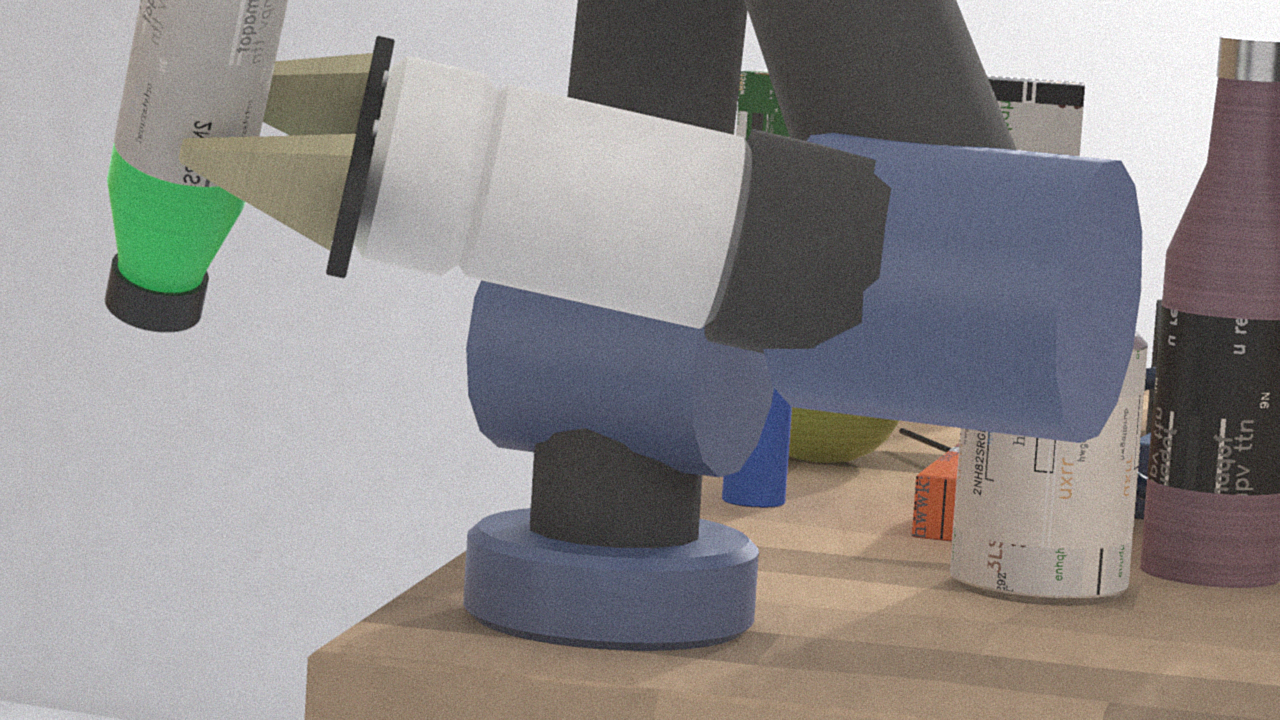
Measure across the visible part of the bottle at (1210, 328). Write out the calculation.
Actual size: about 19.3 cm
Edges: (1210, 132), (1210, 586)
Size in the image = 586 - 132 = 454 px
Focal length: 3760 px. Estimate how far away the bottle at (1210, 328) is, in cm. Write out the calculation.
Depth = focal length * actual size / size in the image = 3760 * 19.3 / 454 = 159.8 cm
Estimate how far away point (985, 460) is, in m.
1.536
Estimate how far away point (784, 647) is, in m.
1.421
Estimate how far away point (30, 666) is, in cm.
471.3
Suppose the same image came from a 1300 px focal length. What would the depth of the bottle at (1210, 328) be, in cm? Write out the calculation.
Depth = focal length * actual size / size in the image = 1300 * 19.3 / 454 = 55.3 cm
